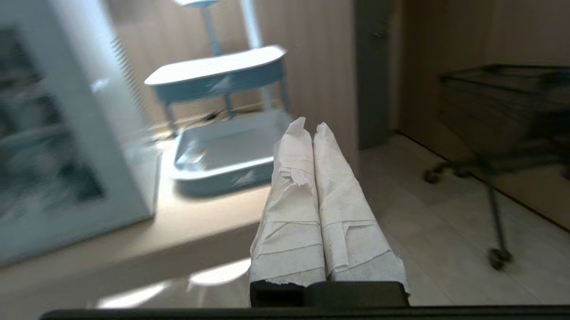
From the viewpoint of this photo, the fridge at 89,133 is 514 millimetres away.
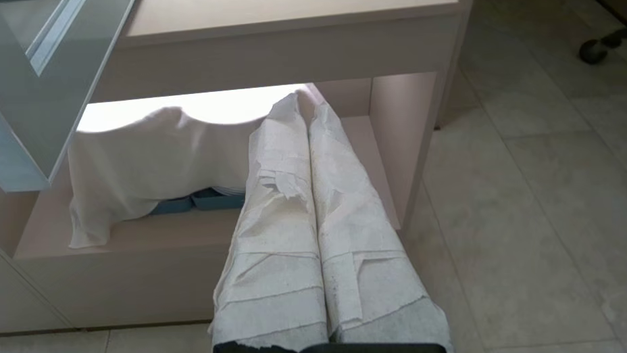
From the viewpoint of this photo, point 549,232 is 1365 millimetres away.
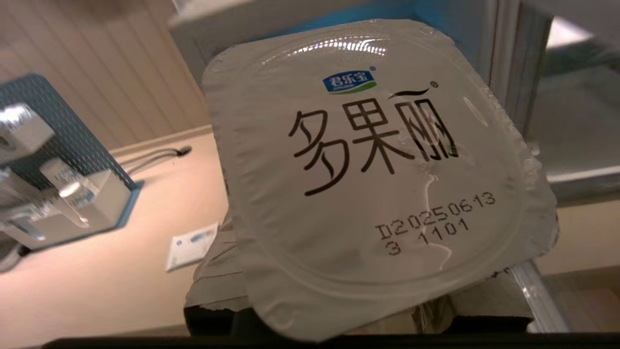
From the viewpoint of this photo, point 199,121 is 1112 millimetres away.
